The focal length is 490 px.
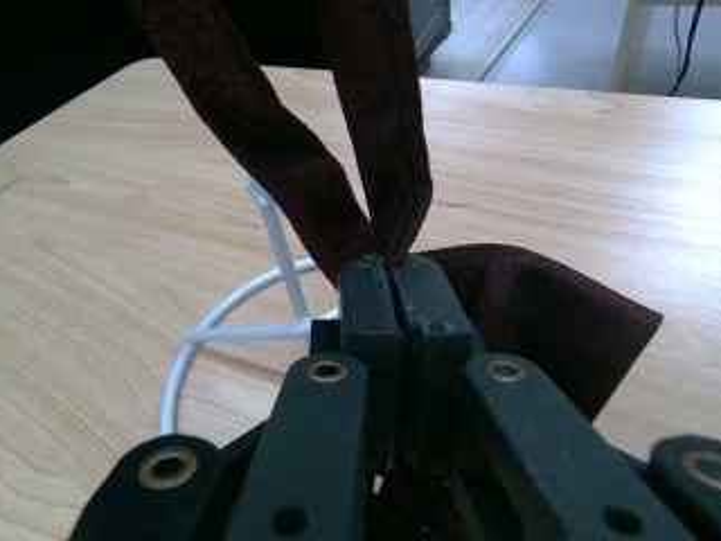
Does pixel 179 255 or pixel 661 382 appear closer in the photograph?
pixel 661 382

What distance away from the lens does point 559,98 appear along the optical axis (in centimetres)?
32.2

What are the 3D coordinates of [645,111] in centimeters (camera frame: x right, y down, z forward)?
(17.2, -9.6, 29.8)

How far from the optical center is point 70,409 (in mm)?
210

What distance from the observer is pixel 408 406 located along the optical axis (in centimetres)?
8.5

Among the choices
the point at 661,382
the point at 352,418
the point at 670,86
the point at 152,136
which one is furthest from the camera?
the point at 670,86

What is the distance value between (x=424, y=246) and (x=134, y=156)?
242mm

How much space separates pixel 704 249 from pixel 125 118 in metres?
0.417

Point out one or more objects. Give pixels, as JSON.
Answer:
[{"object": "strap", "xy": [368, 145]}]

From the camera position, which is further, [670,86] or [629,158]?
[670,86]

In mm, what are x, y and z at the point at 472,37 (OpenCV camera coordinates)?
(448, -941, 1978)

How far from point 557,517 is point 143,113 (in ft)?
1.459

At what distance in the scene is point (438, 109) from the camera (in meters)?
0.335

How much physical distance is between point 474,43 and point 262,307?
1.988 meters

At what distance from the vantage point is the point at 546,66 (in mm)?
1710

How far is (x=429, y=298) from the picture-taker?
0.092 m

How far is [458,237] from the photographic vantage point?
246 millimetres

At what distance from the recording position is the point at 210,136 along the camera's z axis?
362 millimetres
